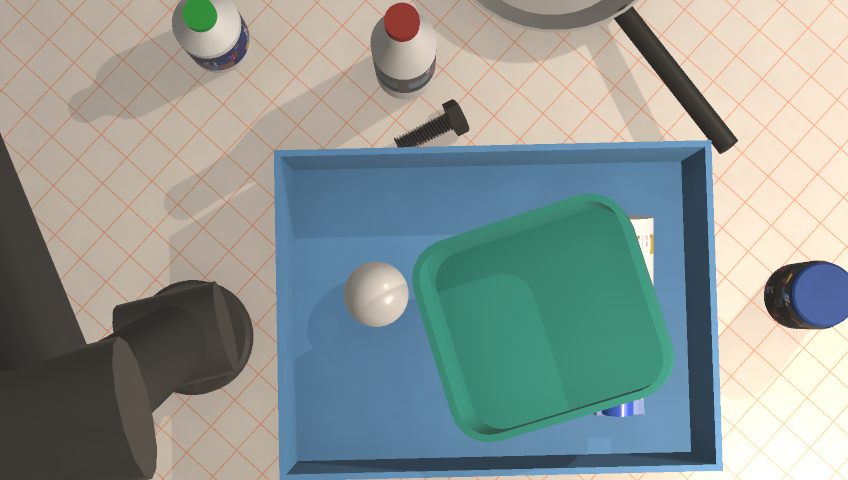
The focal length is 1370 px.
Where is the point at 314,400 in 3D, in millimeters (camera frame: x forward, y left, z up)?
(1358, 108, -159)

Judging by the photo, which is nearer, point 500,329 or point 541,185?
point 500,329

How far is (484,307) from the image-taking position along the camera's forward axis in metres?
1.27

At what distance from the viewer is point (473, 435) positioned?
3.913 feet

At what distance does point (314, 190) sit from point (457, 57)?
0.20 m

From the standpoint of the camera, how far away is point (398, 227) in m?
1.37

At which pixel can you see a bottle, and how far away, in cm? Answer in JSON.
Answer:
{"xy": [212, 33], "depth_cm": 127.1}

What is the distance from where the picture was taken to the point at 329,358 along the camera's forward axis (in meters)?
1.36

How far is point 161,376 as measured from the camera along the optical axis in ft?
3.19

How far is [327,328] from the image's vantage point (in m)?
1.36

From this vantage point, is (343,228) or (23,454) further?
(343,228)

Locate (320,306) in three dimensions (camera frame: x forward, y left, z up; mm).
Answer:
(1363, 103, -66)

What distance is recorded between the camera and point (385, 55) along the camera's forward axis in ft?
4.00

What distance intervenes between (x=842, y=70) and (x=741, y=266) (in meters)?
0.22

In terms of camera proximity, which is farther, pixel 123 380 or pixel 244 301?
pixel 244 301

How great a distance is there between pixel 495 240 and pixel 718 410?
0.834 feet

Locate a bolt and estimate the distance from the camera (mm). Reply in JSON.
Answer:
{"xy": [437, 126], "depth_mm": 1356}

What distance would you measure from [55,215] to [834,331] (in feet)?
2.57

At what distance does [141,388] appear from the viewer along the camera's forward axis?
0.83 m
